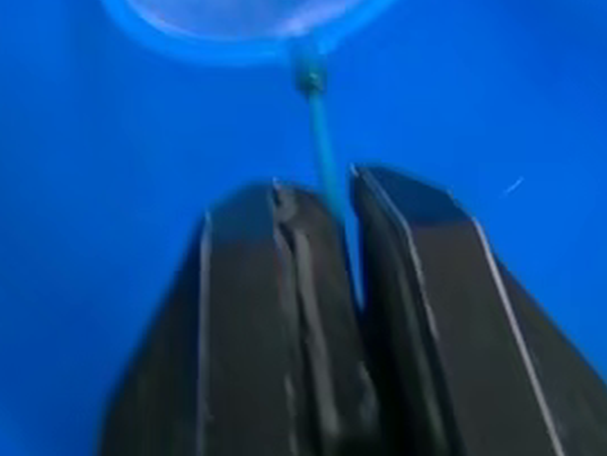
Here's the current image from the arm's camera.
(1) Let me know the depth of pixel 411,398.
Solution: Maybe 6.5 centimetres.
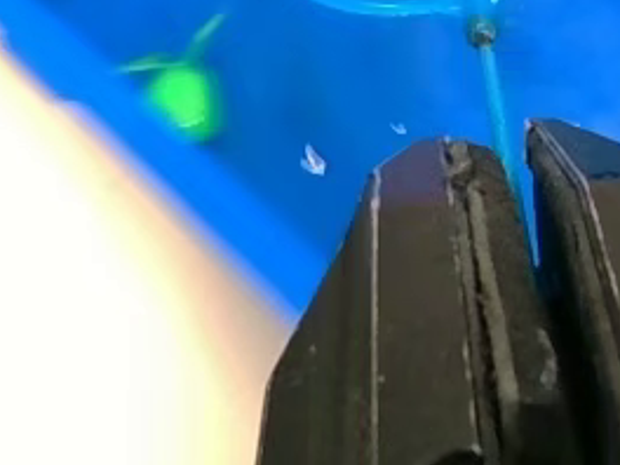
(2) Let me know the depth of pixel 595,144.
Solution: Maybe 7.7 centimetres.
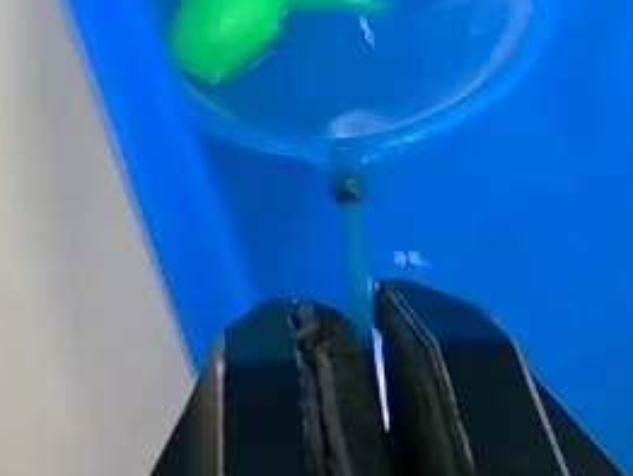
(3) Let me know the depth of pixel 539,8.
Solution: Maybe 19.4 centimetres.
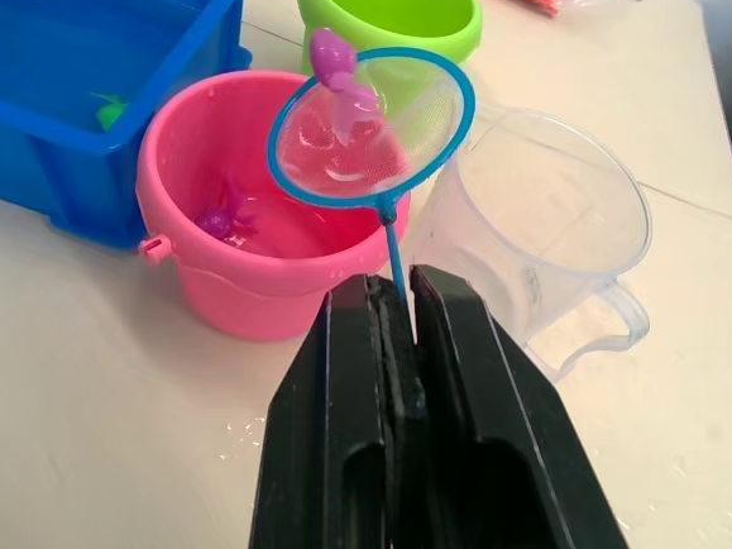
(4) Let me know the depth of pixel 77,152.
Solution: Maybe 19.1 centimetres.
